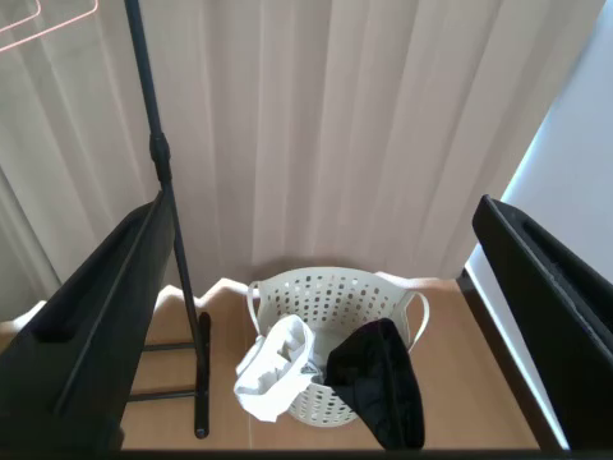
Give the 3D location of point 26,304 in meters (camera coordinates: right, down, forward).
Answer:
(-0.933, 0.249, 1.342)

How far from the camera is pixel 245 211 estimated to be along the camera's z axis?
1244mm

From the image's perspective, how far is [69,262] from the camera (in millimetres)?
1234

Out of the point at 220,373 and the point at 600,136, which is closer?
the point at 600,136

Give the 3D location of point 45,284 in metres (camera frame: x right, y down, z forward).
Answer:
(-0.800, 0.166, 1.240)

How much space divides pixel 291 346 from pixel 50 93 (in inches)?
31.21

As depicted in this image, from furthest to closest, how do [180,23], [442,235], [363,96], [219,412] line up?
[442,235] > [219,412] > [363,96] > [180,23]

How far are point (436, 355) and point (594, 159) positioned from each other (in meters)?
0.763

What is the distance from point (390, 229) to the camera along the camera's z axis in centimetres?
139.6

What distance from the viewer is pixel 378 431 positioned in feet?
3.009

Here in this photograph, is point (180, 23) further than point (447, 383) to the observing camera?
No

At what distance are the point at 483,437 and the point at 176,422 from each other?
2.923 ft

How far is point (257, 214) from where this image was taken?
1249 mm

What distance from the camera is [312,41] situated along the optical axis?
90.7 cm

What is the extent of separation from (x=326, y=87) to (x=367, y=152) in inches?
9.33

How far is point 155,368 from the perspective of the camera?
1285mm

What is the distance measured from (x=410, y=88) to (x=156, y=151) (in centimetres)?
63.4

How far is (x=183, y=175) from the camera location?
1.116 meters

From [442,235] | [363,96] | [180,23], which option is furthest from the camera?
[442,235]

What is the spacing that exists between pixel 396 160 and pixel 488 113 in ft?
0.863

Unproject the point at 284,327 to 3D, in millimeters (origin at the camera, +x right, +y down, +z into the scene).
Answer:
(-53, 231, 982)

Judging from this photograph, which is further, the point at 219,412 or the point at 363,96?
the point at 219,412

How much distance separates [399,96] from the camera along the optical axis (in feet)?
3.385
